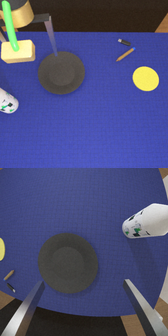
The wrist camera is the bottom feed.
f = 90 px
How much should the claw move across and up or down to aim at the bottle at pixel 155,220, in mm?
right by 109 and up by 89

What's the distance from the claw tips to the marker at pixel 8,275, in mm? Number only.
341

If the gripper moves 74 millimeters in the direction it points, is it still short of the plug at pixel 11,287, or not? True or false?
True.

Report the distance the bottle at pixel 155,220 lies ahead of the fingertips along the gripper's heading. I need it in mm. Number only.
21

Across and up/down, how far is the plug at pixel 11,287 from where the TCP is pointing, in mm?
left by 304 and down by 155

